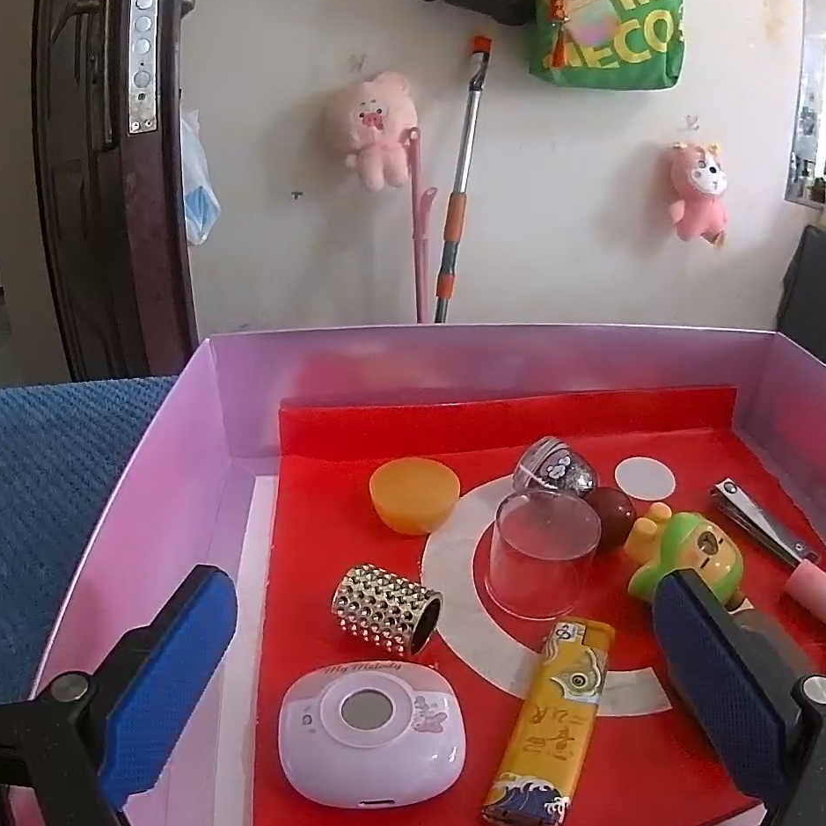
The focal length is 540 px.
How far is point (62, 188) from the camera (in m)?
0.663
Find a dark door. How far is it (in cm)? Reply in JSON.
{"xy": [111, 126], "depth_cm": 41.3}
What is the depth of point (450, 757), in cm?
12.2
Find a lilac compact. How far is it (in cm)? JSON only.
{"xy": [370, 724], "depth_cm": 12.5}
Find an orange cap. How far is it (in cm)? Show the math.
Location: (413, 495)
Edge pixels: (369, 496), (459, 496)
Size in pixels = 459 - 369 = 90 px
Real size: about 3.7 cm
Distance from the camera = focal length * real size / size in pixels = 540 * 3.7 / 90 = 22.2 cm
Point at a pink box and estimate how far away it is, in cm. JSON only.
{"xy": [155, 495], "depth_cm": 16.0}
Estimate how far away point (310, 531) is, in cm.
22.3
